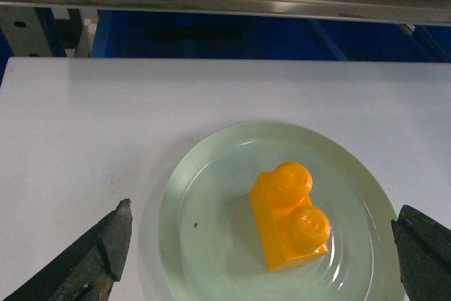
claw tip to the two-stud brick at (290, 215) distance	11 cm.
